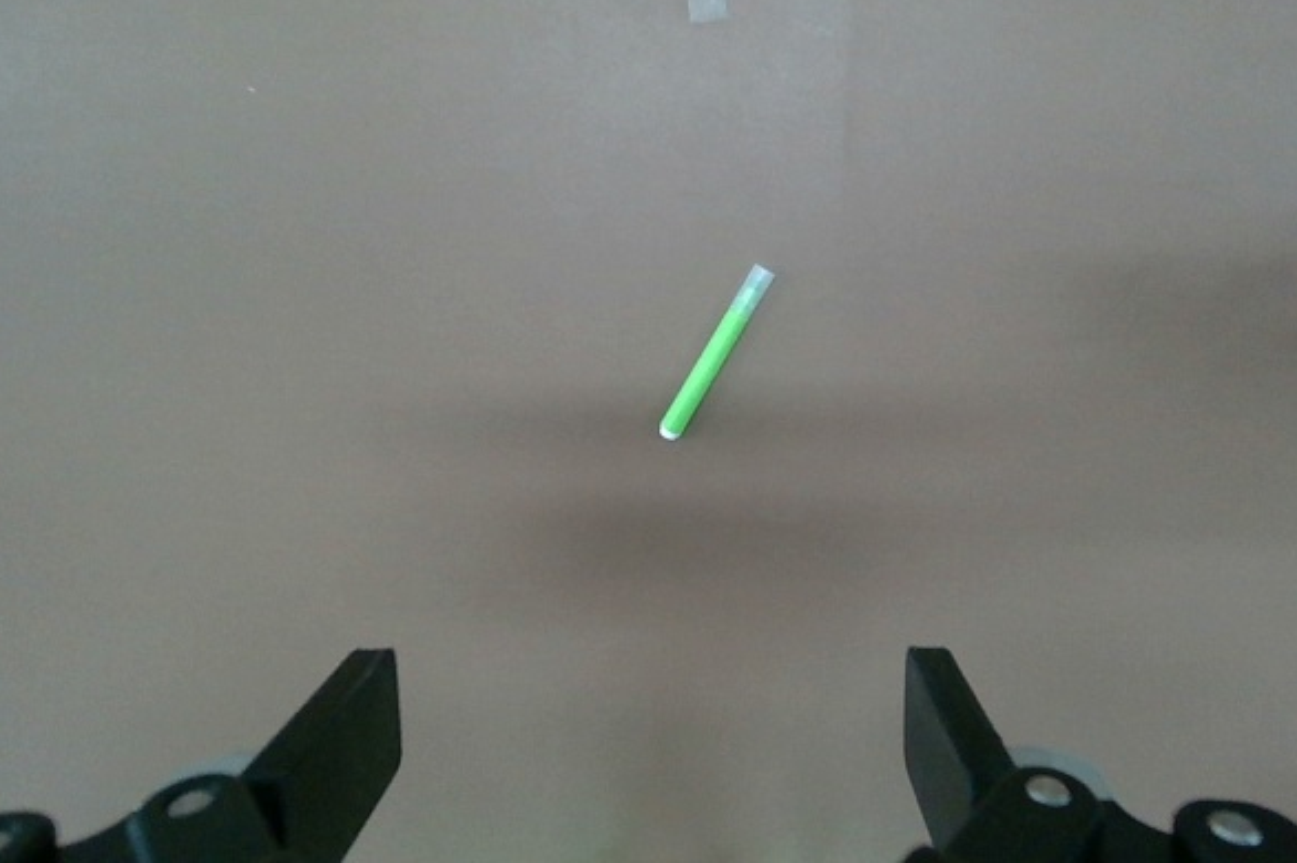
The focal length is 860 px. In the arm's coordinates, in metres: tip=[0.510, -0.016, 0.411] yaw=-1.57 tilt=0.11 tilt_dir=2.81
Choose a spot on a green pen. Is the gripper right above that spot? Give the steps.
Green pen: pixel (738, 315)
Where the gripper would land: (715, 315)
Offset right in the image ≈ 0.015 m
Offset up in the image ≈ 0.001 m
Image right, in the arm's axes = (cos(yaw), sin(yaw)) = (cos(-1.57), sin(-1.57)) = (0.001, -1.000)
Image up, in the arm's axes = (-sin(yaw), cos(yaw)) = (1.000, 0.001)
Move = offset right × image right + offset up × image up = 0.015 × (0.001, -1.000) + 0.001 × (1.000, 0.001) = (0.001, -0.015) m
Target = tip + move = (0.510, -0.016) + (0.001, -0.015) = (0.511, -0.031) m
Length of the move = √(0.001² + (-0.015)²) = 0.015 m
Lined up (within 0.02 m)? 0.015 < 0.02, so yes
